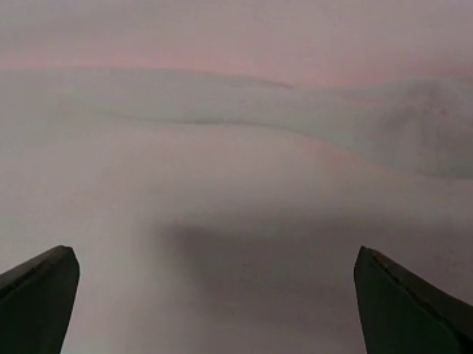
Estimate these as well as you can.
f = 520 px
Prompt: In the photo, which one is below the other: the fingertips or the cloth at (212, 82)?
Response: In the photo, the fingertips are below the cloth at (212, 82).

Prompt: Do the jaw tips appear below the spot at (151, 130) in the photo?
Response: Yes.

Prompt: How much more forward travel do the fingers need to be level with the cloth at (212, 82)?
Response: I'd say 0.059 metres.

